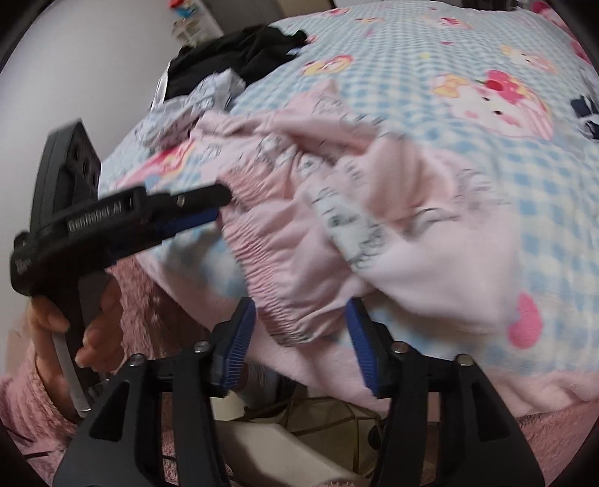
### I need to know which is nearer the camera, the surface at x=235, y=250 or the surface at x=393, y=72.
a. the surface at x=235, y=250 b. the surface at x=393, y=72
a. the surface at x=235, y=250

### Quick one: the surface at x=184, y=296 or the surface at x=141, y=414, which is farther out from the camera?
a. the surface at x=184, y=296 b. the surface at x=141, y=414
a. the surface at x=184, y=296

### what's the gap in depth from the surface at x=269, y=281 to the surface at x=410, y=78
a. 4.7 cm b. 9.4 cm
b. 9.4 cm

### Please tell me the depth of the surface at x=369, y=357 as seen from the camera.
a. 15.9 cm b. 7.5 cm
b. 7.5 cm

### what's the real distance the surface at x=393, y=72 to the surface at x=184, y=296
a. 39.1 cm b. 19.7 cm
a. 39.1 cm

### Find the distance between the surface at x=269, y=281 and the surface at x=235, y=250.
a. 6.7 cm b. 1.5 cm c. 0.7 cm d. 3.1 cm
d. 3.1 cm

